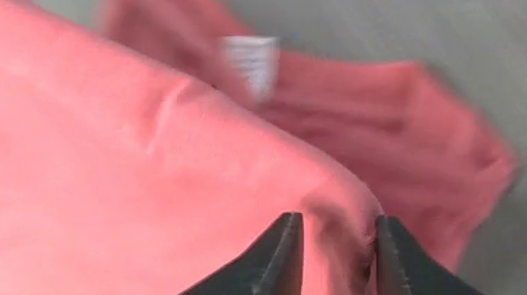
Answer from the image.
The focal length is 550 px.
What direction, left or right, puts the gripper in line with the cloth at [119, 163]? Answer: Left, that's it.
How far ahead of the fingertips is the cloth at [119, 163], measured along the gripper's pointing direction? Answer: I'd say 6.0 centimetres.
